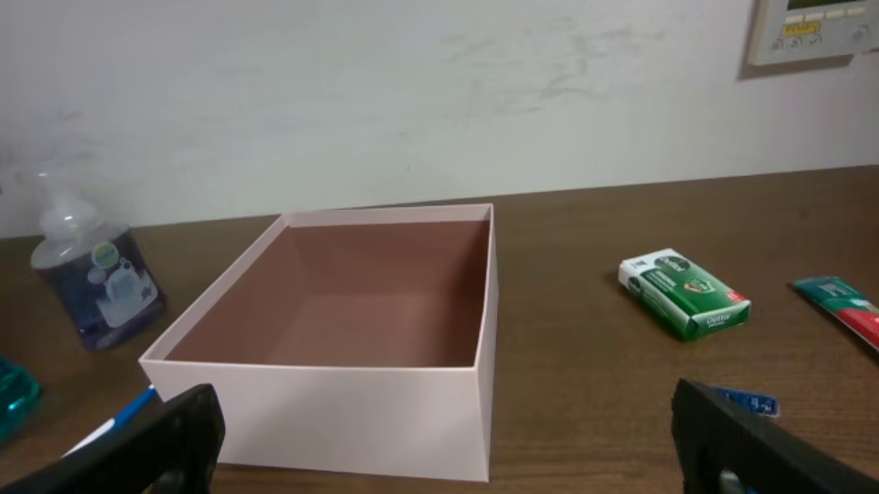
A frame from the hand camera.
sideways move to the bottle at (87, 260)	left 311 millimetres
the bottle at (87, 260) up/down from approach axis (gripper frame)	down 103 millimetres
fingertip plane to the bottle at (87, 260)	277 millimetres
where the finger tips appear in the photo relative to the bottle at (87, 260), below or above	below
